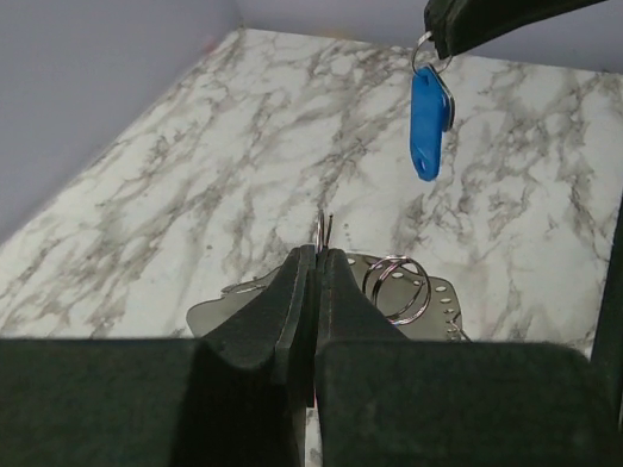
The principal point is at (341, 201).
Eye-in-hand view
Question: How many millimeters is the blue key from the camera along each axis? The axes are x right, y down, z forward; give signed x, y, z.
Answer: [32, -38, 165]

